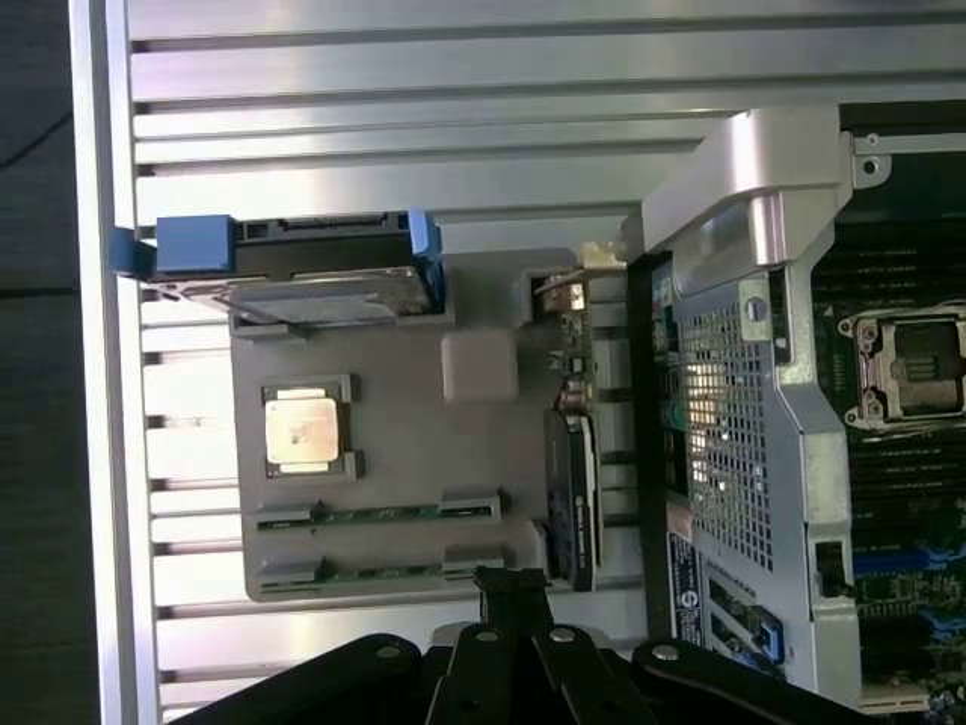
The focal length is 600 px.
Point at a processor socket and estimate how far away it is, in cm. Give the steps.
Position in the image: (910, 351)
Edge pixels: (902, 311), (909, 426)
Span in pixels = √((909 − 902)² + (426 − 311)²) = 115 px
True span ≈ 7.1 cm
Distance from the camera = focal length × true span / span in pixels = 600 × 7.1 / 115 = 37.0 cm
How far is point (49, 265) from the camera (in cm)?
122.7
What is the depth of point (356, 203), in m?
0.381
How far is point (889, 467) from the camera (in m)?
0.364
